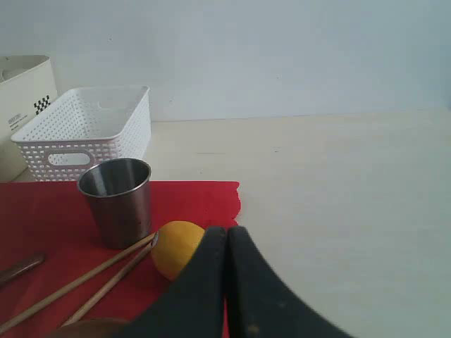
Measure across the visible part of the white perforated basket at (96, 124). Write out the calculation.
Physical span ≈ 20.8 cm
Opposite edges: (21, 152), (149, 109)
Span in pixels = sqrt((149 - 21)^2 + (152 - 109)^2) = 135 px
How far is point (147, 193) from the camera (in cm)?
37.7
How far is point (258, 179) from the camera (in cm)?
50.1
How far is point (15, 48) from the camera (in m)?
0.640
